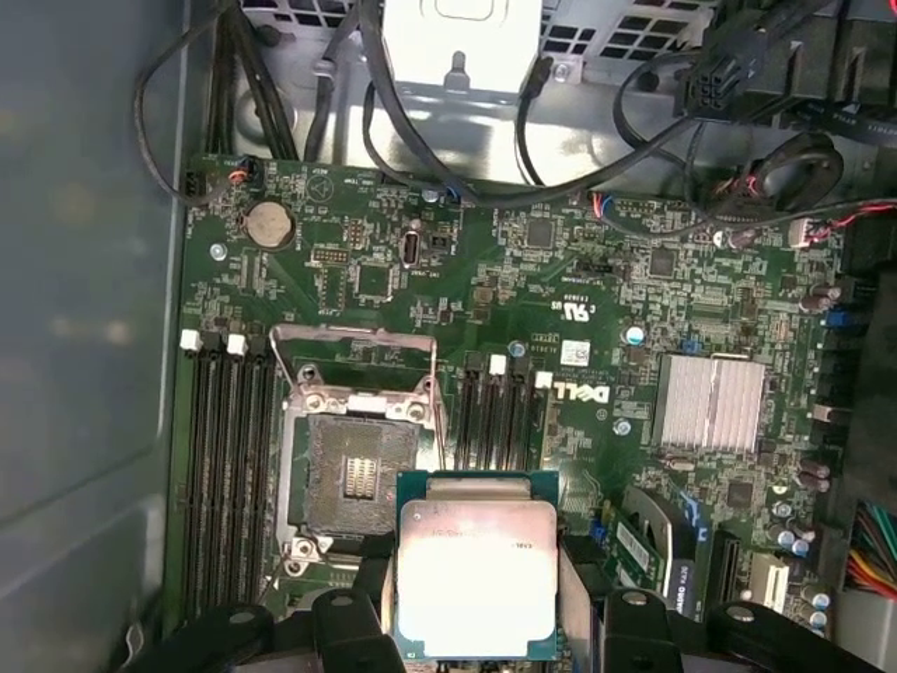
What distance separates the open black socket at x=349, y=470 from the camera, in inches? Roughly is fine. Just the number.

10

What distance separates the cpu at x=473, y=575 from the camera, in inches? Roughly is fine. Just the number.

6

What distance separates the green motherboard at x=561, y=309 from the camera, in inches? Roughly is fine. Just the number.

10

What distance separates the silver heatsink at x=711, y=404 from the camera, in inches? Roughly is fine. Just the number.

10

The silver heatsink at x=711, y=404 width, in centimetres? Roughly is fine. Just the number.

5

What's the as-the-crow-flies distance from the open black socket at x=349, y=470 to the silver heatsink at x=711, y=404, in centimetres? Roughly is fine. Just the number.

17

